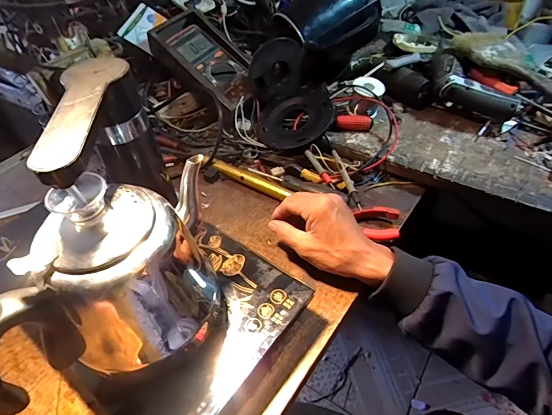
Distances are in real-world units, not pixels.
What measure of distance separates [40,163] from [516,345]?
450 mm

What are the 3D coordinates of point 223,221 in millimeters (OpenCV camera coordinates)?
(-74, 19, 506)

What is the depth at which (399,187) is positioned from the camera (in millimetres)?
537

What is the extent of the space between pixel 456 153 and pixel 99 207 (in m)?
0.488

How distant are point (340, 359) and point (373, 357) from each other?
0.103 m

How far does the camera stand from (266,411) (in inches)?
13.27

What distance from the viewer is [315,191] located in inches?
19.81

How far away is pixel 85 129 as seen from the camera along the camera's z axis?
0.782ft

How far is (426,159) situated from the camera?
0.529 metres

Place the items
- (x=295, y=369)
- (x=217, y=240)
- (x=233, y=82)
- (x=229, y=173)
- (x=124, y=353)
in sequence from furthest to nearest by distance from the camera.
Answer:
(x=233, y=82) → (x=229, y=173) → (x=217, y=240) → (x=295, y=369) → (x=124, y=353)

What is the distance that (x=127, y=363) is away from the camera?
28.9cm

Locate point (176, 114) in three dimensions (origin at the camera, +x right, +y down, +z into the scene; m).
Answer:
(-0.184, -0.172, 0.666)

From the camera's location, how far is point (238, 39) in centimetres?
81.3

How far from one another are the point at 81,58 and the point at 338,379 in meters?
1.049

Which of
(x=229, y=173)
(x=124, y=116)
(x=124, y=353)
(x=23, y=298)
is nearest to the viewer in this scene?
(x=23, y=298)

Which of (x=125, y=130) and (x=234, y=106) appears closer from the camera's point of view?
(x=125, y=130)

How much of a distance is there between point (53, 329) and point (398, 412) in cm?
105.1

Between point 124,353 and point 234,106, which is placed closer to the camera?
point 124,353

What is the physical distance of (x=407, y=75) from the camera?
61.0cm

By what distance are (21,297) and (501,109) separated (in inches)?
24.48

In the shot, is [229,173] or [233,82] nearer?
[229,173]

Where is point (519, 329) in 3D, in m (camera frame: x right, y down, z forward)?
(0.250, 0.125, 0.369)

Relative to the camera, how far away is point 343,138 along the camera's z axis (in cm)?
57.6
